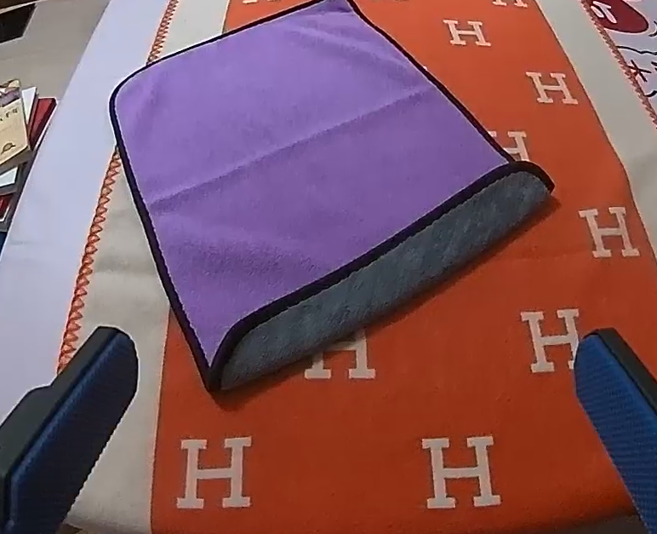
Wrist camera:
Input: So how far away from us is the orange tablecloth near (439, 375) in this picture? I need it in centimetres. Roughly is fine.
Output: Close to 33 centimetres.
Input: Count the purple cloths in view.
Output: There is one purple cloth.
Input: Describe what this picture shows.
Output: A purple cloth with a dark border and a grey underside lies partly folded over on an orange fabric patterned with pale letter H's, with two blue and black gripper fingers at the lower edges.
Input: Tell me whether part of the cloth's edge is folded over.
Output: Yes, one edge of the cloth is folded over.
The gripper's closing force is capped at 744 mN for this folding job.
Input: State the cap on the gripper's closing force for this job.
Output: The closing force is capped at 744 mN.
